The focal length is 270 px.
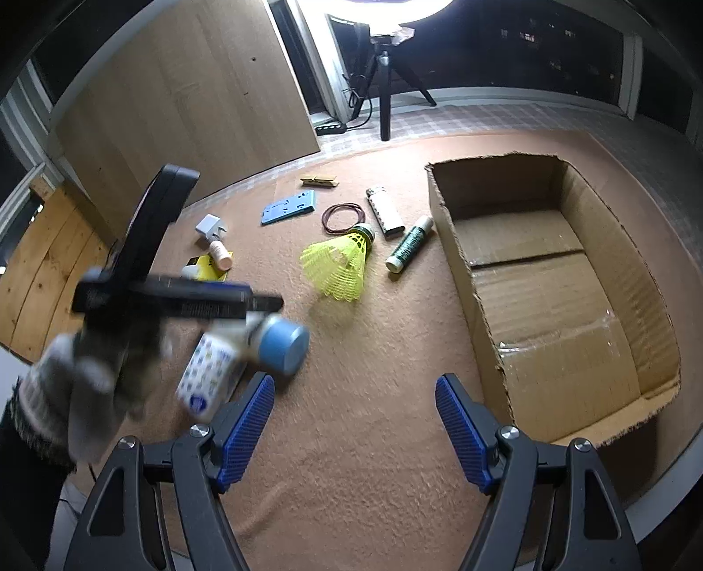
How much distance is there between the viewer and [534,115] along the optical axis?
1.266ft

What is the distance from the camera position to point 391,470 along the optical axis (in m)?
0.162

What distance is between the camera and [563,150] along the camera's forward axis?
307 millimetres

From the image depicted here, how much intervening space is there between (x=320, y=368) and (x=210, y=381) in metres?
0.093

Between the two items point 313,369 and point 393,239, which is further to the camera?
point 393,239

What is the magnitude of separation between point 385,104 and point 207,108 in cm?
29.9

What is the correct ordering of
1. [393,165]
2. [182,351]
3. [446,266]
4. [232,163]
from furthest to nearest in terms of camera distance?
[232,163]
[393,165]
[182,351]
[446,266]

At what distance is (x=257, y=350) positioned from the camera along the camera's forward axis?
0.675 ft

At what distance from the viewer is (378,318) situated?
0.233 meters

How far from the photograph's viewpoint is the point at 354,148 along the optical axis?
1.347 feet

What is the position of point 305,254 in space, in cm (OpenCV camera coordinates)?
(-4.1, -2.8, 24.0)

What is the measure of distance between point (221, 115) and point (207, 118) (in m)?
0.026

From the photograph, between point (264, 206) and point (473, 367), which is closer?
point (473, 367)

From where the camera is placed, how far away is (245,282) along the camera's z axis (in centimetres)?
29.9

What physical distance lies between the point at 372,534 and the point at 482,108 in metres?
0.666

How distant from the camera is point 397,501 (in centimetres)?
14.7

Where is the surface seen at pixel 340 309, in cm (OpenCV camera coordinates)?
(-1.0, 2.2, 24.8)

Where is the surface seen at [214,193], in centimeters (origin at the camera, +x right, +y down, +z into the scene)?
(-26.7, -18.4, 46.4)

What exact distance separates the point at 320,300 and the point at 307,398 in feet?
0.307

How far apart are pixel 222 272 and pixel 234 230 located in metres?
0.078

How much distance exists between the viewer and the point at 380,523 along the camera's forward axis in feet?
0.459

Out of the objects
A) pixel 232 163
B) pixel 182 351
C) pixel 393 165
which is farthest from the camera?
pixel 232 163

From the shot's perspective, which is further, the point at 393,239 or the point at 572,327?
the point at 393,239
